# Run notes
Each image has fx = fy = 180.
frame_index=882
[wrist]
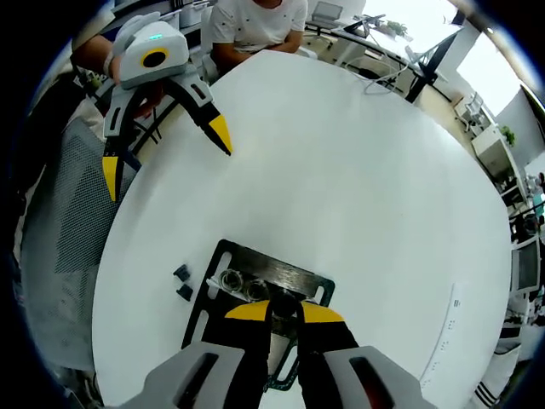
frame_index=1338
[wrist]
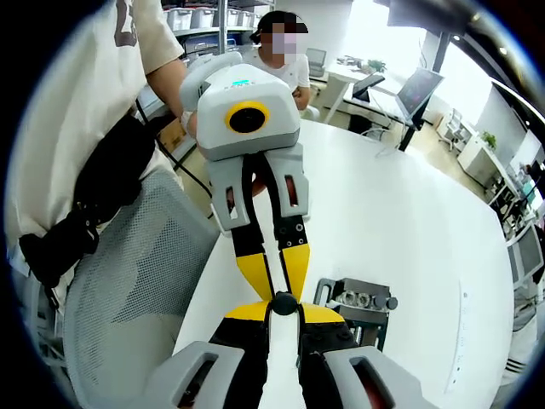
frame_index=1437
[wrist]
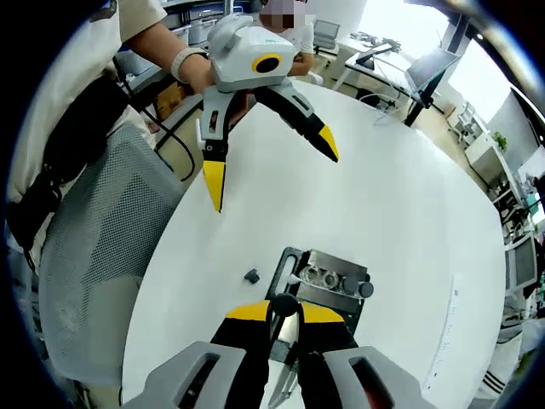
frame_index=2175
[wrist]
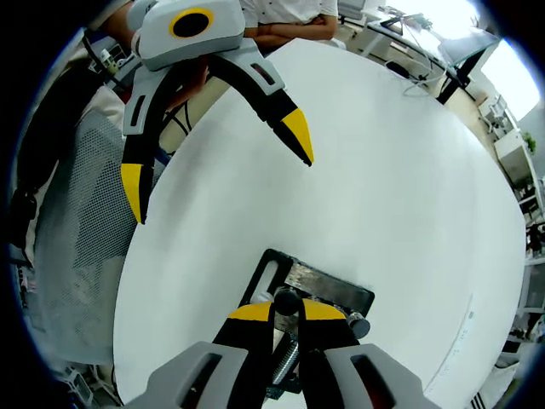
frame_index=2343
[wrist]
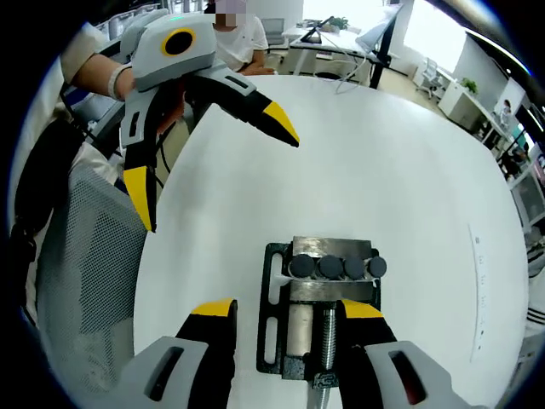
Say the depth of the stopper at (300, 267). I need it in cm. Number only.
13.3

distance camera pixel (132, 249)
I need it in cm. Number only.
20.8

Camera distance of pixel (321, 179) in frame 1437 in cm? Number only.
29.5

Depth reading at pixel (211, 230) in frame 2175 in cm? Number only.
19.3

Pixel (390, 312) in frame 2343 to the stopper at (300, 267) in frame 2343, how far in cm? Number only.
13.8

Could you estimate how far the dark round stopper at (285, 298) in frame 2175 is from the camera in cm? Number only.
11.7

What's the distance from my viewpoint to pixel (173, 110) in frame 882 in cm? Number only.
117.6

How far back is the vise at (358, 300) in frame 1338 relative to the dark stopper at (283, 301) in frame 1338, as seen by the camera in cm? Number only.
9.6

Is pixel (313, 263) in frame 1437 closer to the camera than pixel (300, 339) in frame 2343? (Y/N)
N

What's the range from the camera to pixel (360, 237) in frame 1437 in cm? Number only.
25.8

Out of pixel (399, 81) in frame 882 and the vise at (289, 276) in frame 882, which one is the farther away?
pixel (399, 81) in frame 882

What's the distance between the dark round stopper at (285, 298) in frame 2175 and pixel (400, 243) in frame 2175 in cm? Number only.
16.6

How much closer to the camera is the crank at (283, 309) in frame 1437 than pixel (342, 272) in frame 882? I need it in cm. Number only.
7.6

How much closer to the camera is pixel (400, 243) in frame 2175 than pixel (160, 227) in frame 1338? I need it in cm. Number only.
3.7

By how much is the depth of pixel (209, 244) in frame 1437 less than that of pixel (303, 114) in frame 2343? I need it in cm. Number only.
7.6

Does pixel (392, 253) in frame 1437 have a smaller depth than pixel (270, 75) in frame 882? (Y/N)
Y

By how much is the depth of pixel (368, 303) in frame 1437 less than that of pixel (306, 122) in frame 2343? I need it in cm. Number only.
8.1

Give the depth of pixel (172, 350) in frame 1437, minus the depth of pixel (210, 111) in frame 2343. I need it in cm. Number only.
-16.4

